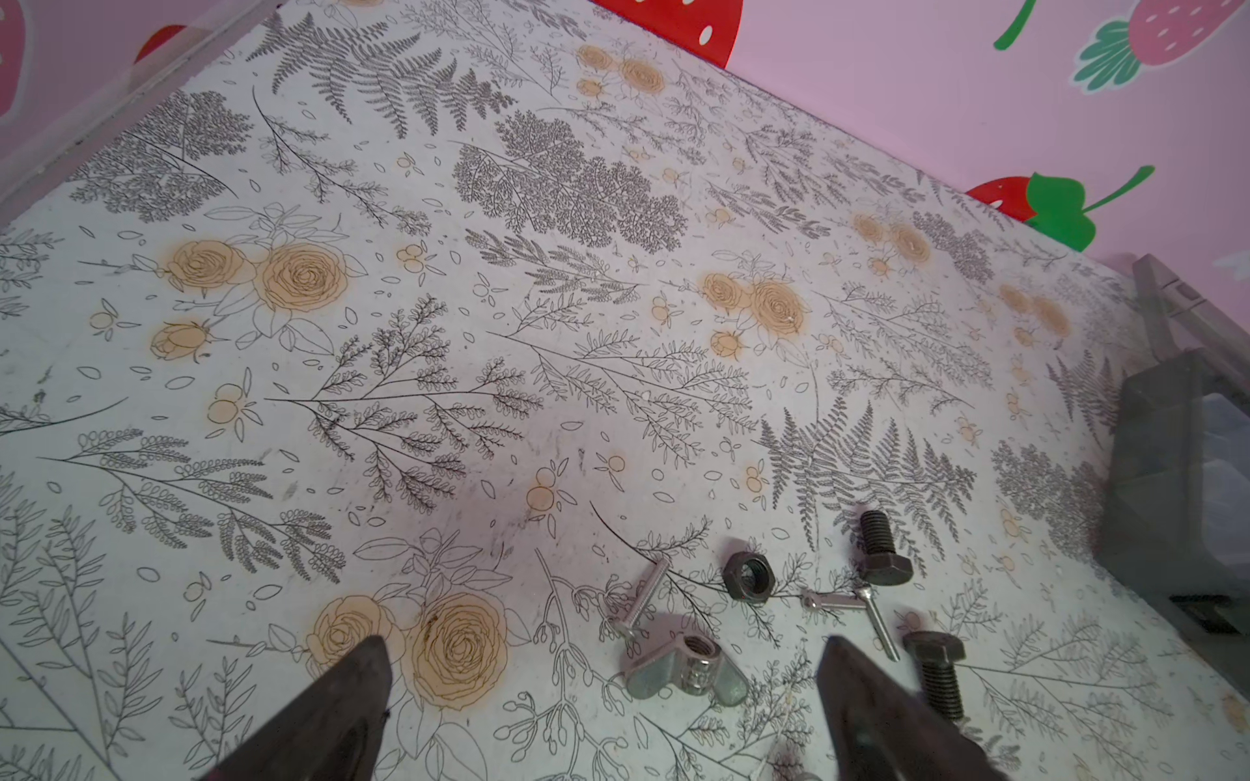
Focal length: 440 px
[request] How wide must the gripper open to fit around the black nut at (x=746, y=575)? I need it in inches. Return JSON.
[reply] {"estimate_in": 1.0}
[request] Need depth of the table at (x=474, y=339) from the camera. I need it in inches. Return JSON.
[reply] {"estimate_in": 9.1}
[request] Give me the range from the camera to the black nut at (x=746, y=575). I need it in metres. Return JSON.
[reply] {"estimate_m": 0.214}
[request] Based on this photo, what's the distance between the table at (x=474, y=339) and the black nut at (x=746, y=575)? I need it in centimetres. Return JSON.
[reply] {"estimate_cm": 17.8}
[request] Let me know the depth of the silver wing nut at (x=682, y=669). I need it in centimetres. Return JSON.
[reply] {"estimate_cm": 18.1}
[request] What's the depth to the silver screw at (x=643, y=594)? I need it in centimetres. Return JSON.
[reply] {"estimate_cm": 20.0}
